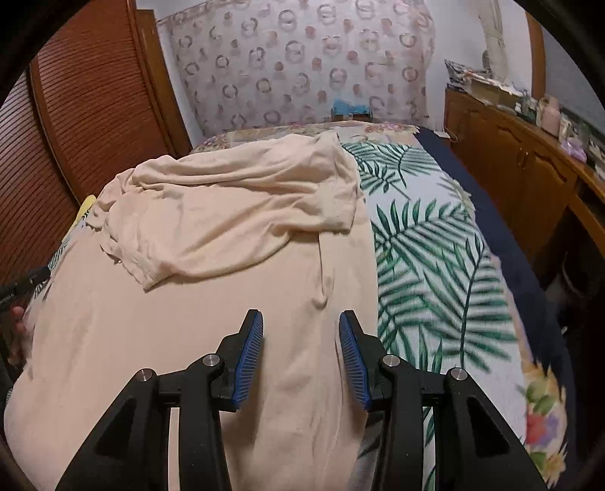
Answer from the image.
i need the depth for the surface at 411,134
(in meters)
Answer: I'd say 1.10 meters.
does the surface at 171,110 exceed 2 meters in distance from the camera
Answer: no
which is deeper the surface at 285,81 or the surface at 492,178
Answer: It's the surface at 285,81.
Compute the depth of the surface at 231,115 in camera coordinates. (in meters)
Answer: Looks like 1.84 meters.
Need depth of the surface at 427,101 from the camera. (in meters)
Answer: 1.48 meters or so.
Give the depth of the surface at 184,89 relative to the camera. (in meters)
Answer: The camera is 1.61 meters from the surface at 184,89.
